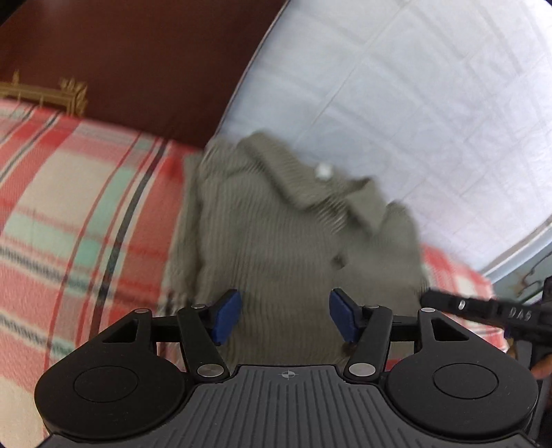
When the white wall at (414, 86) and the dark wooden headboard at (138, 62) are compared by camera distance, the farther is the white wall.
From where the picture was taken, point (167, 214) is about 20.5 cm away.
In this image, the depth of the olive ribbed knit sweater at (276, 227) is roughly 19.4 cm.
The picture puts point (269, 200) at a depth of 20.4 cm.
